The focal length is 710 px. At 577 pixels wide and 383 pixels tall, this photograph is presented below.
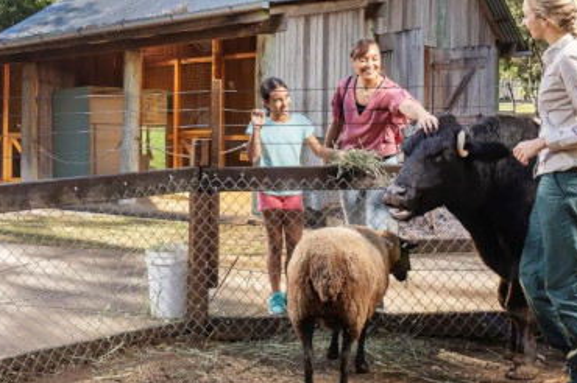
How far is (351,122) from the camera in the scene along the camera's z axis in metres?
4.93

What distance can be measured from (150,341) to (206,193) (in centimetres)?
101

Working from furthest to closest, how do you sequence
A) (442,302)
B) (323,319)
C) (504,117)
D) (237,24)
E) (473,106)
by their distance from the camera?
(473,106) → (237,24) → (442,302) → (504,117) → (323,319)

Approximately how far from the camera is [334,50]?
37.2ft

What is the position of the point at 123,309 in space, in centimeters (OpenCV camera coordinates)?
(-124, 89, 536)

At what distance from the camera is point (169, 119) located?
556 inches

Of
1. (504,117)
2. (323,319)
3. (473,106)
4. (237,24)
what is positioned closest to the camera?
(323,319)

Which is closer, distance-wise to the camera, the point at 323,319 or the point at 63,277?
the point at 323,319

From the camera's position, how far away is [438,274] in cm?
740

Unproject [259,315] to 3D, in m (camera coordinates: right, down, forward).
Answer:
(-0.20, 0.83, 4.91)

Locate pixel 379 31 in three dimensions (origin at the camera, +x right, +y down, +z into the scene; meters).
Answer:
(1.45, -2.57, 11.58)

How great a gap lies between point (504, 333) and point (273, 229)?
163 centimetres

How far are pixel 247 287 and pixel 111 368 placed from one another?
2.44 m

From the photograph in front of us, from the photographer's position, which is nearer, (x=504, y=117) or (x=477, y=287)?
(x=504, y=117)

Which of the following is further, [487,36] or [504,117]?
[487,36]

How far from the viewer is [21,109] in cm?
1525

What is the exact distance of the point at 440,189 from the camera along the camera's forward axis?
13.6ft

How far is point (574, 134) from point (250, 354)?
2182 mm

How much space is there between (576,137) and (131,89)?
33.8 feet

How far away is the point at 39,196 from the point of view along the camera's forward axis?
12.8 feet

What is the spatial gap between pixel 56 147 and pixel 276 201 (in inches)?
414

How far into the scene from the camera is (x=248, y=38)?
1360cm

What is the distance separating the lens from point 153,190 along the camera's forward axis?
4.44 m
